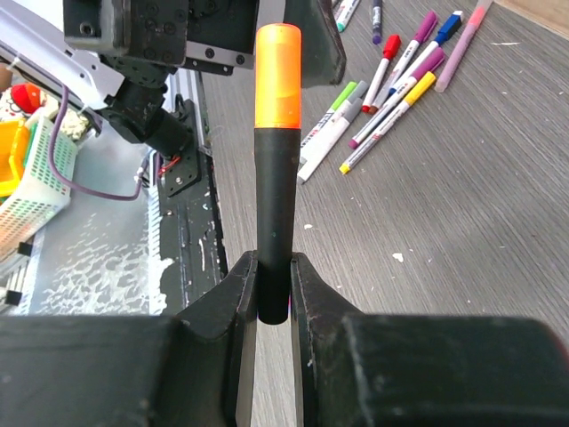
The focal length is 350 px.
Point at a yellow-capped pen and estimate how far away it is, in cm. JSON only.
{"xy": [279, 40], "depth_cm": 10.9}
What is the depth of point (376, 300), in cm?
31.4
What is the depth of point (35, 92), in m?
0.855
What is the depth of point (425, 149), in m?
0.346
